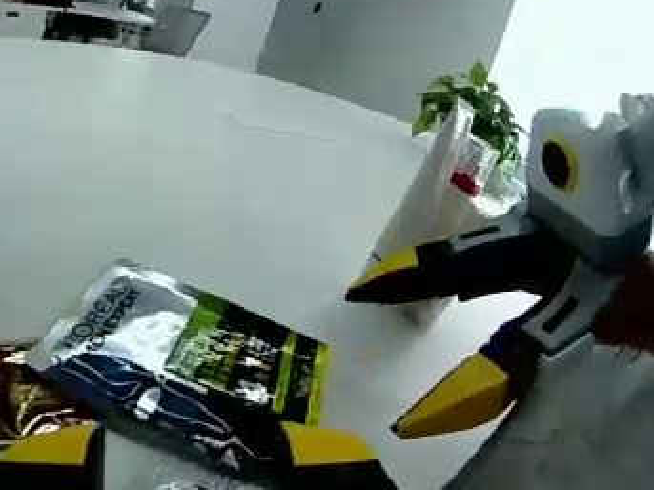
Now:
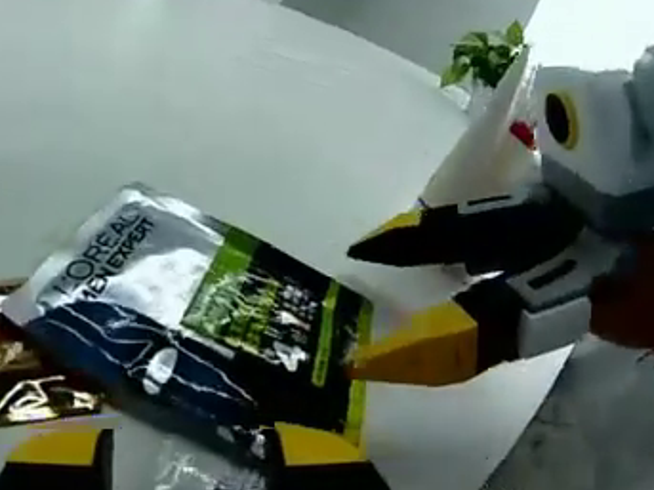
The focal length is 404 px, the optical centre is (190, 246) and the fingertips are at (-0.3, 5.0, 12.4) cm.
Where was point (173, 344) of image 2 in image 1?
[159, 384]
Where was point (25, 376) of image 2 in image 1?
[44, 409]
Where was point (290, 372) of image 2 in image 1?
[254, 403]
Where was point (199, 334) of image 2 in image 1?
[178, 376]
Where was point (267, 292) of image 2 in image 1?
[234, 342]
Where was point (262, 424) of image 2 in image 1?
[229, 440]
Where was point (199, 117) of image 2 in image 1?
[176, 196]
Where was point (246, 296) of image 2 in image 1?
[217, 346]
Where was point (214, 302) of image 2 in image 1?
[190, 352]
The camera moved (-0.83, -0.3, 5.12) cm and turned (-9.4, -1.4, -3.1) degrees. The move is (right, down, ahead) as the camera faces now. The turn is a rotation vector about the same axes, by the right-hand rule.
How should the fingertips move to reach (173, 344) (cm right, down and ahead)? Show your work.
Same point in image 1: (159, 384)
Lens distortion: too large to triangulate
Estimated depth ≈ 16.4 cm
Right of the camera = (x − centre x) × depth / focal length = (173 − 190) × 16.4 / 404 = -0.7 cm
Down from the camera = (y − centre y) × depth / focal length = (344 − 246) × 16.4 / 404 = 4.0 cm
Offset = (right, down, depth) − fingertips = (-0.7, 4.0, 16.4) − (-0.3, 5.0, 12.4) = (-0.4, -1.0, 4.0) cm
If I closed now, would that point be between the fingertips? no
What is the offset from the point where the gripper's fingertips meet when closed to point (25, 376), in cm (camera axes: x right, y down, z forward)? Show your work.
Same point in image 1: (44, 409)
Lens distortion: too large to triangulate
Estimated depth ≈ 13.6 cm
Right of the camera ≈ -6.1 cm
Down from the camera ≈ 4.9 cm
Offset = (right, down, depth) − fingertips = (-6.1, 4.9, 13.6) − (-0.3, 5.0, 12.4) = (-5.8, -0.1, 1.2) cm
If I closed now, would that point be between the fingertips? no
